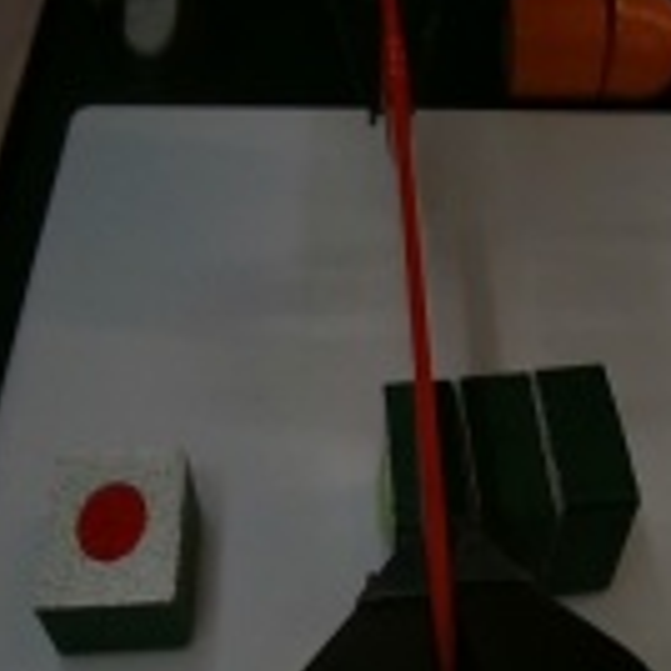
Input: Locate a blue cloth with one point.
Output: not visible
Input: please estimate depth for the spot at pixel <307, 368>
A rough figure will do. Don't use digits.
Output: twenty-five centimetres
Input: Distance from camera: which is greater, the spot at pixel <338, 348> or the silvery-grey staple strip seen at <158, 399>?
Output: can't see any silvery-grey staple strip
Input: Along the viewing direction, how far away is the spot at pixel <137, 87>? A rough figure will do. Don't use digits.
Output: thirty-three centimetres
Input: How far into the scene is the sushi roll seen at <518, 473>, counting from the camera? A rough figure will do. Don't use digits.
Output: nineteen centimetres
